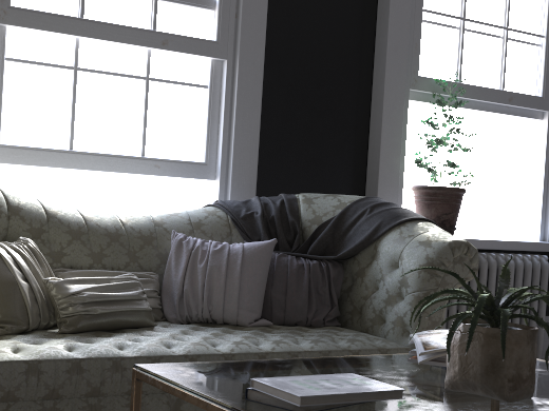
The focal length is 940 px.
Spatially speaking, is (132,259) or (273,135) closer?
(132,259)

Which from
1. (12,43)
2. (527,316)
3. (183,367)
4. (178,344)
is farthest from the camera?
(12,43)

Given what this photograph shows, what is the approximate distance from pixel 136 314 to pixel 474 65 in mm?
3538

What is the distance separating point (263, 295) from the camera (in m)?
4.64

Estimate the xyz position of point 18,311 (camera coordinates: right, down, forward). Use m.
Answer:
(-1.06, 0.44, 3.89)

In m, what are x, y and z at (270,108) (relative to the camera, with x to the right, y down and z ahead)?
(-0.02, -0.61, 5.89)

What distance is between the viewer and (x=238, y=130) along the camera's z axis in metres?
5.61

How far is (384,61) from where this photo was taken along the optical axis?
6.20 meters

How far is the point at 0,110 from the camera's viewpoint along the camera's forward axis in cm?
496

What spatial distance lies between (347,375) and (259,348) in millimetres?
1659

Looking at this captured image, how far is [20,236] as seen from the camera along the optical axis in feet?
14.3

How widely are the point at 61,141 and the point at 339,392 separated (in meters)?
3.38

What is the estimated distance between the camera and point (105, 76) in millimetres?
5281

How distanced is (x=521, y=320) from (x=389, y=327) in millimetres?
2408

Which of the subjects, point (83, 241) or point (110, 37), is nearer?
point (83, 241)

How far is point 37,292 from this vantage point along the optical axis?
4.00 metres

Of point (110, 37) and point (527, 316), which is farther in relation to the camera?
point (110, 37)

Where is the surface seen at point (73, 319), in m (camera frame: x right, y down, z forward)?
(-0.85, 0.48, 3.95)

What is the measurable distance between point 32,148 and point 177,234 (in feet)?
3.23

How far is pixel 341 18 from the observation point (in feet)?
20.2

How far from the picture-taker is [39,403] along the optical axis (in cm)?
349

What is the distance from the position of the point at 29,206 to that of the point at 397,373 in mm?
2325

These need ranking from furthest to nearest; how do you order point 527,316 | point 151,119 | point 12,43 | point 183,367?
point 151,119 > point 12,43 > point 183,367 > point 527,316
